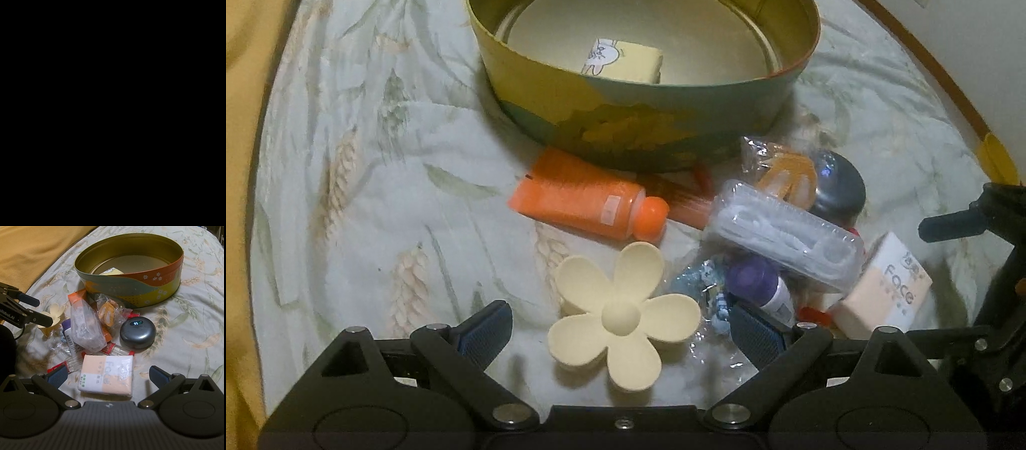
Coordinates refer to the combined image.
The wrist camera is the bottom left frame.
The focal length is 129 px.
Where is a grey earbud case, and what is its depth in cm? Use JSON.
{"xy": [137, 334], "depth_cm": 19.6}
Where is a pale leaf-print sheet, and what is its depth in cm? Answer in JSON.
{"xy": [206, 329], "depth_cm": 18.5}
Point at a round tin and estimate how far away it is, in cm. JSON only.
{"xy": [178, 280], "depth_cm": 23.1}
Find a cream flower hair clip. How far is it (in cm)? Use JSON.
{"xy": [55, 311], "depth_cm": 26.1}
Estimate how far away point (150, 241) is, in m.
0.305
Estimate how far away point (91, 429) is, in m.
0.040
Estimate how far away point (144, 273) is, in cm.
18.4
